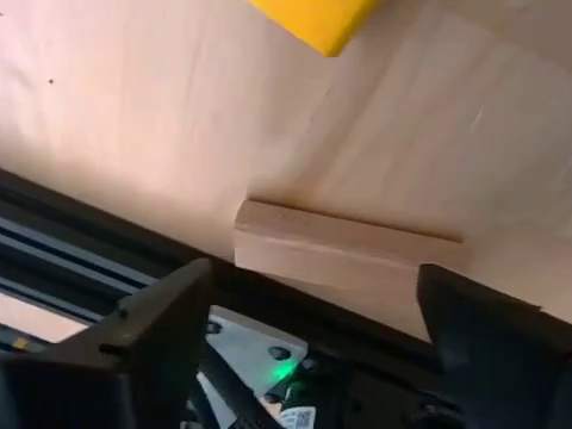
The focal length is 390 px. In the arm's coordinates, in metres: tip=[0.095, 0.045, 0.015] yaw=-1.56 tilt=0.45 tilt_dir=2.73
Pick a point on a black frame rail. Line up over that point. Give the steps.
Black frame rail: at (11, 204)
Going straight down, the gripper lands at: (336, 211)
Gap right in the picture ≈ -0.131 m
Gap up in the picture ≈ -0.014 m
Picture right, in the arm's axes = (cos(yaw), sin(yaw)) = (cos(-1.56), sin(-1.56)) = (0.011, -1.000)
Picture up, in the arm's axes = (-sin(yaw), cos(yaw)) = (1.000, 0.011)
Move = gap right · picture right + gap up · picture up = -0.131 · (0.011, -1.000) + (-0.014) · (1.000, 0.011) = (-0.015, 0.131) m
New position = tip + move = (0.095, 0.045) + (-0.015, 0.131) = (0.080, 0.176) m
Distance to move = √((-0.015)² + 0.131²) = 0.132 m
Lined up to begin with (within 0.02 m)? 0.132 ≥ 0.02, so no
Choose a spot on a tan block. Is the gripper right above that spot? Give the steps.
Tan block: at (344, 249)
Going straight down, the gripper lands at: (336, 211)
Gap right in the picture ≈ 0.005 m
Gap up in the picture ≈ -0.009 m
Picture right, in the arm's axes = (cos(yaw), sin(yaw)) = (cos(-1.56), sin(-1.56)) = (0.011, -1.000)
Picture up, in the arm's axes = (-sin(yaw), cos(yaw)) = (1.000, 0.011)
Move = gap right · picture right + gap up · picture up = 0.005 · (0.011, -1.000) + (-0.009) · (1.000, 0.011) = (-0.009, -0.005) m
New position = tip + move = (0.095, 0.045) + (-0.009, -0.005) = (0.086, 0.040) m
Distance to move = √((-0.009)² + (-0.005)²) = 0.010 m
Lined up (within 0.02 m)? 0.010 < 0.02, so yes
